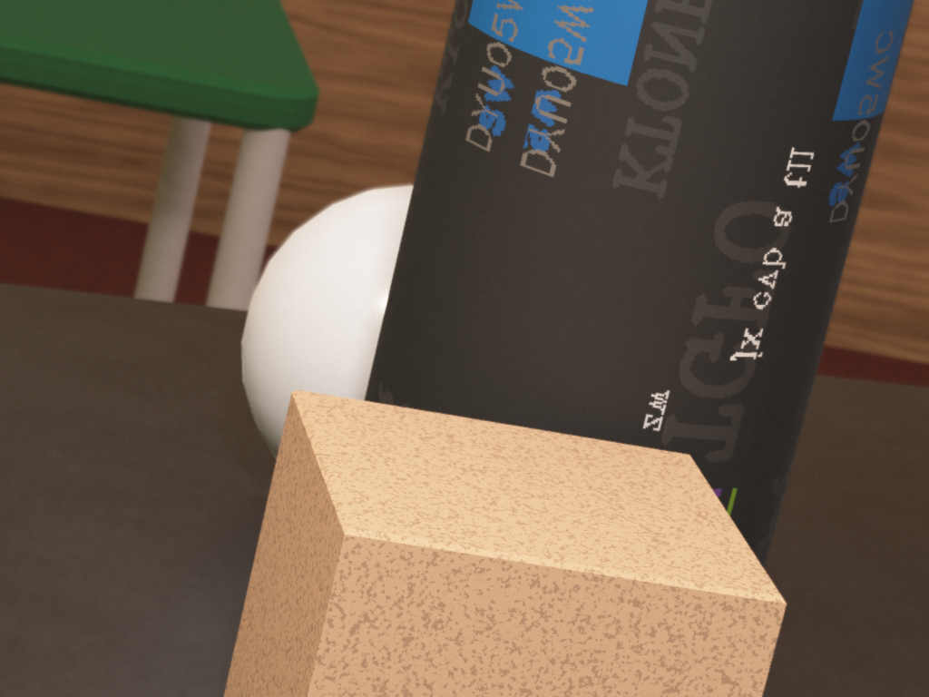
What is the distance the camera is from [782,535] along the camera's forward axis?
800mm

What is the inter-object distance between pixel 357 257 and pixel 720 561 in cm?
16.4

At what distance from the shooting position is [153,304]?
860 mm

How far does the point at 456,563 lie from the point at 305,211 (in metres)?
3.185

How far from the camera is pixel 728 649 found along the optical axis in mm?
566

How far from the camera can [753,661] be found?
22.33 inches

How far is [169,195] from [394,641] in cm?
215.5

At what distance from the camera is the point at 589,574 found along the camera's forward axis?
559 mm

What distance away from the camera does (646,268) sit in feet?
2.038

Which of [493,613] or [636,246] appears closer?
[493,613]

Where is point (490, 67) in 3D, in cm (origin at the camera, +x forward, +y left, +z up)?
(62.8, -0.4, 4.7)

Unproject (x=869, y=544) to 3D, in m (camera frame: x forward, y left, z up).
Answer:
(0.809, -0.087, -0.042)

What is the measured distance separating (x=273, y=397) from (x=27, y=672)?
0.109m

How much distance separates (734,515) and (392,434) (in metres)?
0.075

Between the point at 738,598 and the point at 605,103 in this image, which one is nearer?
the point at 738,598

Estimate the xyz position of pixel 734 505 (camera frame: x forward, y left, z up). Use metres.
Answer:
(0.644, -0.046, -0.027)

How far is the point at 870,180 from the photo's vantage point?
3.805 meters

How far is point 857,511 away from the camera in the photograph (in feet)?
2.722

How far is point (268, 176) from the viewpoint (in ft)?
7.573

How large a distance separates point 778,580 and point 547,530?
20.8 centimetres
